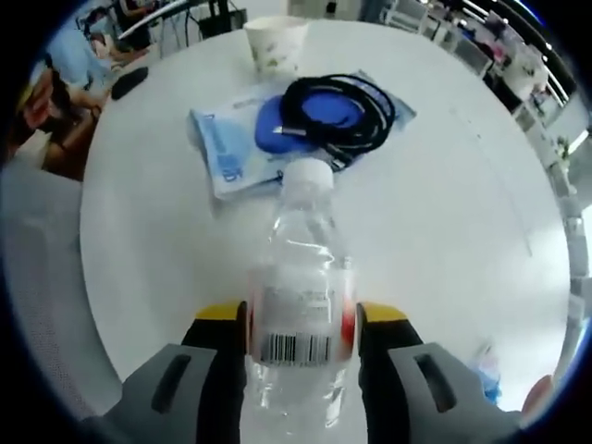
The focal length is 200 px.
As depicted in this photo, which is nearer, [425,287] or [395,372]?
[395,372]

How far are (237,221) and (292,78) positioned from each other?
0.180 meters

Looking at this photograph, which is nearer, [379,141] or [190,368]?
[190,368]

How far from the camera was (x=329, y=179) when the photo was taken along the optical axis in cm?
10.7

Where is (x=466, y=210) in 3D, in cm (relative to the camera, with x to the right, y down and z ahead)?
(18.0, -0.8, 15.7)

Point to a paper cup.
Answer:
[275,42]

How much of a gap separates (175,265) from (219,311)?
0.217ft

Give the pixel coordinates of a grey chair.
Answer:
(37, 277)

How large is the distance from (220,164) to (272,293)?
0.104 metres

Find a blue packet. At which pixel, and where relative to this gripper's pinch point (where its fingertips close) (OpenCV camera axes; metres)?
(228, 140), offset (-0.074, -0.122, 0.024)

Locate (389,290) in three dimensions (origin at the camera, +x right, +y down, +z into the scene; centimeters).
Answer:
(6.7, 5.5, 12.9)

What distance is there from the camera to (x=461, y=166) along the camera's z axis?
0.581 feet

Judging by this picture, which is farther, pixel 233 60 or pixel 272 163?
pixel 233 60

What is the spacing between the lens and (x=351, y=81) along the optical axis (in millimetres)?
177

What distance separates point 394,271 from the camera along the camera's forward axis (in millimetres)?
134

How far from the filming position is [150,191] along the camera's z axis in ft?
0.476

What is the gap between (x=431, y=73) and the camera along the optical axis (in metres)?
0.270

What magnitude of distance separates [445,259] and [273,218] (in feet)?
0.506

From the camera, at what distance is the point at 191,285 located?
12.3 centimetres

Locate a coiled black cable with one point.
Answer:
[338,111]

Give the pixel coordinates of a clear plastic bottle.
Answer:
(301, 240)

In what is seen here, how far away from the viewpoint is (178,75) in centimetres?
21.4

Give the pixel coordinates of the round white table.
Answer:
[444,212]
